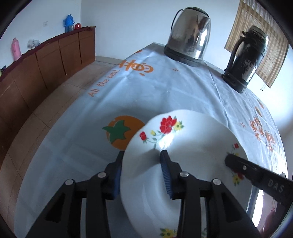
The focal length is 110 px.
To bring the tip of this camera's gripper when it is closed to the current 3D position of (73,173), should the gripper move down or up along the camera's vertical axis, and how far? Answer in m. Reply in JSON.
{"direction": "down", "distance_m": 0.021}

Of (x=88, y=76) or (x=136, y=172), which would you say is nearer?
(x=136, y=172)

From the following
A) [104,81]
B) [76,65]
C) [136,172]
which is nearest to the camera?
[136,172]

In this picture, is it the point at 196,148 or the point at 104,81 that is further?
the point at 104,81

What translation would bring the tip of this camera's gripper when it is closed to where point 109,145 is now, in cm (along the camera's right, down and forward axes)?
(-4.2, -1.0, 0.2)

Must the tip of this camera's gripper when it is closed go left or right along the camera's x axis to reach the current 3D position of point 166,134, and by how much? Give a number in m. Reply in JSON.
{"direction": "right", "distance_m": 0.029}

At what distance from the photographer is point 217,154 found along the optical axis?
0.134 m

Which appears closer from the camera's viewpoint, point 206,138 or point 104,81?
point 206,138

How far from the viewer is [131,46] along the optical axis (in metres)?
1.518

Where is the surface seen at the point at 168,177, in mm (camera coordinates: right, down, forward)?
(19, 39, 75)

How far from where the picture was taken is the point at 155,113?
0.175 m

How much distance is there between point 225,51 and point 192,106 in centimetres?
169.4

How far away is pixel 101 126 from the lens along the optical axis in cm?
14.6

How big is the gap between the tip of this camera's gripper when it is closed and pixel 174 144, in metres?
0.042

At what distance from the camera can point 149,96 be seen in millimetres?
197

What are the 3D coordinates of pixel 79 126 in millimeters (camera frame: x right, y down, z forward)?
(-90, 1, 139)

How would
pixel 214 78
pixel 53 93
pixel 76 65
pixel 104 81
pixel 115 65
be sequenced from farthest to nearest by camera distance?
pixel 76 65 → pixel 53 93 → pixel 214 78 → pixel 115 65 → pixel 104 81

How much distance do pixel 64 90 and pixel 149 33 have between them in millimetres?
1524

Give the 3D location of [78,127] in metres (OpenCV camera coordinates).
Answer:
(-0.090, 0.003, 0.138)

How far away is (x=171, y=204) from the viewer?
0.093 metres

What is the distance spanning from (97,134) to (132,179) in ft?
0.257

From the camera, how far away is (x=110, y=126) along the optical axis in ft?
0.486

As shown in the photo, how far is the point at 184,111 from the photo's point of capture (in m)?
0.143

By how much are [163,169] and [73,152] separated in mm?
107

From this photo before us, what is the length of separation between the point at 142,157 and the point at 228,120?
0.224m

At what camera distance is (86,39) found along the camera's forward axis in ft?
4.326

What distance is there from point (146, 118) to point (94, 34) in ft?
7.462
